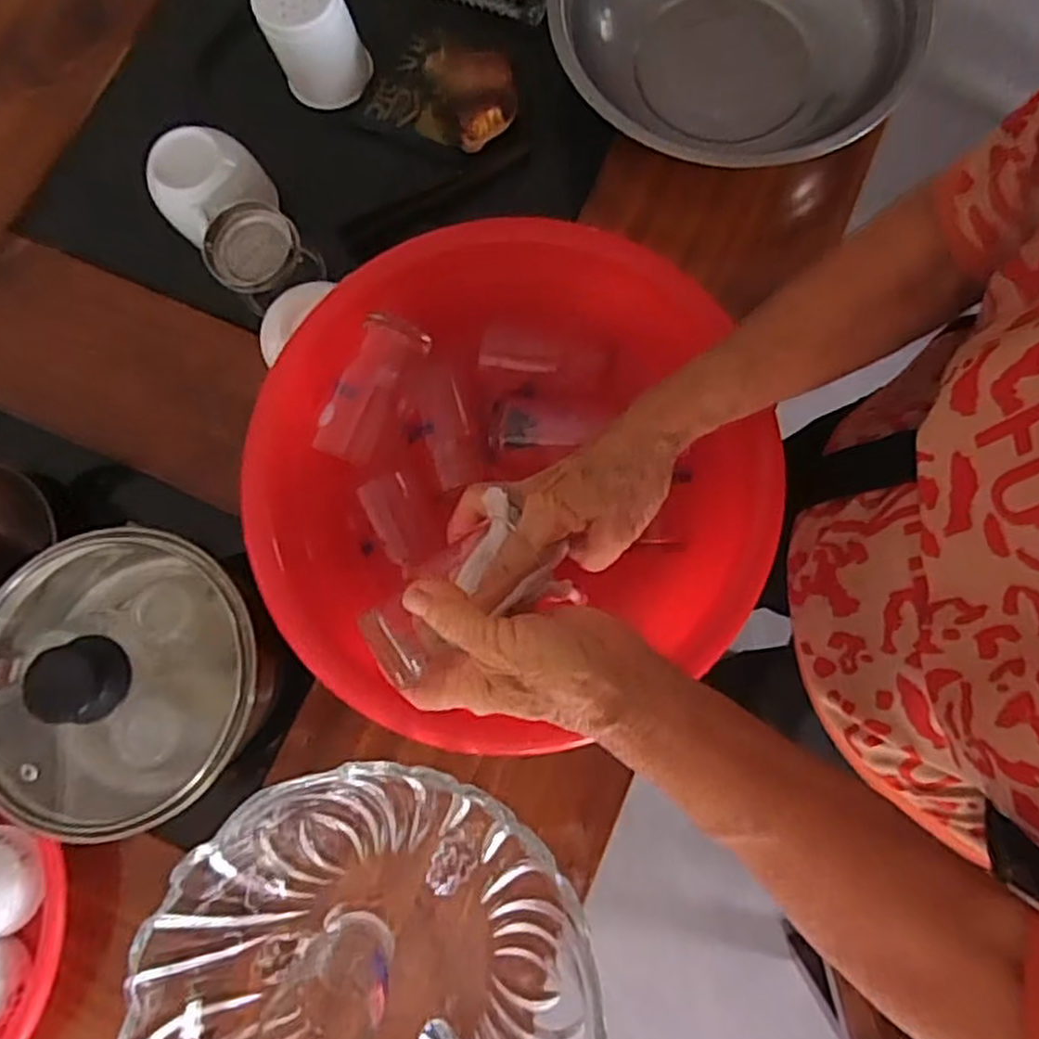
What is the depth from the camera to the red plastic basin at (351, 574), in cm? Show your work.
Opposite edges: (240, 486), (784, 486)
Actual size across the line of sight ≈ 34.5 cm
Size in the image = 784 - 240 = 544 px
Focal length ≈ 740 px
Distance = focal length × actual size / size in the image = 740 × 34.5 / 544 = 46.9 cm
